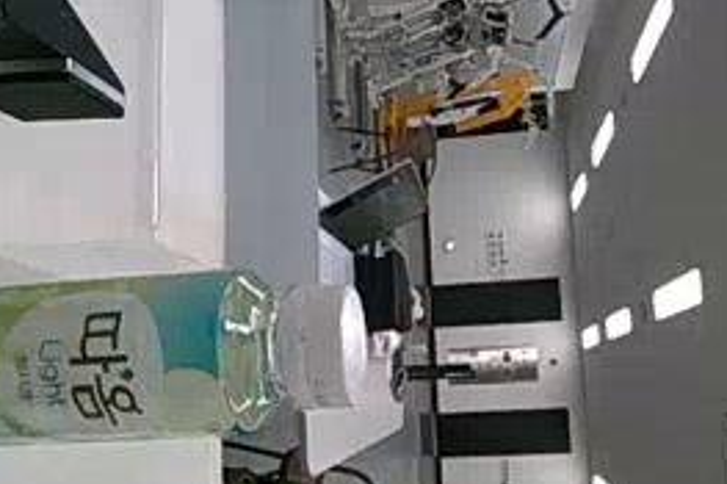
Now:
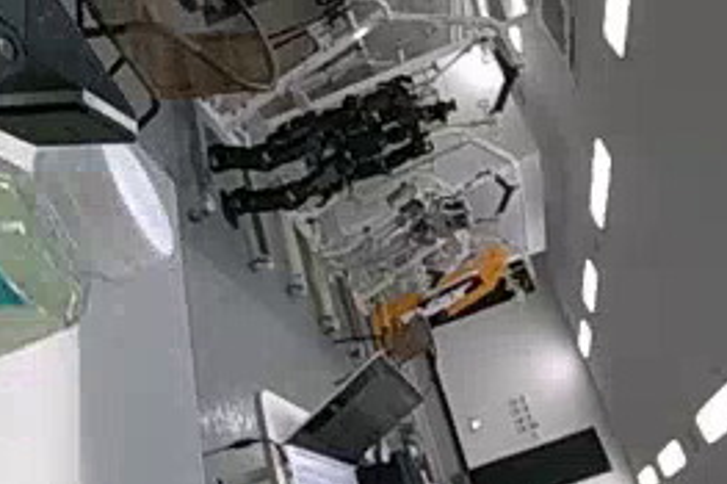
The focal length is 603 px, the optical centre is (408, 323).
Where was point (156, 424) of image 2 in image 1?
[282, 180]
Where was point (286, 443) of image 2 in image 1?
[307, 218]
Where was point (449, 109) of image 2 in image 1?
out of view
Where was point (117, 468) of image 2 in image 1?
[250, 205]
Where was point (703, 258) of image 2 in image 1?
[720, 145]
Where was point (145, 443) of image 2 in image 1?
[272, 192]
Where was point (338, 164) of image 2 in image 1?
out of view
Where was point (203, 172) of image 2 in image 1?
out of view
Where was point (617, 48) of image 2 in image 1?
out of view
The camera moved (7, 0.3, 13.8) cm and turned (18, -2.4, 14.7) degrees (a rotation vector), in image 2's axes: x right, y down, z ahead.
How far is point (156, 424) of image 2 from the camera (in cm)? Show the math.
Match in image 1: (282, 180)
Lens distortion: small
Without the rotation = (282, 180) rotated by (-18, 2.4, -14.7) degrees = (303, 403)
Disparity in x = 303 - 156 = 147 px
Pixels from centre = 303 - 408 = -105 px
Depth = (focal length * move right - pixels from centre * move ahead) / disparity = (603 * 7 - (-105) * 13.8) / 147 = (4221 - (-1449)) / 147 = 5670 / 147 = 38.6 cm
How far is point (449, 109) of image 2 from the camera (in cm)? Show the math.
Match in image 1: out of view, so can't triangulate
Depth by eye ≈ 318.4 cm
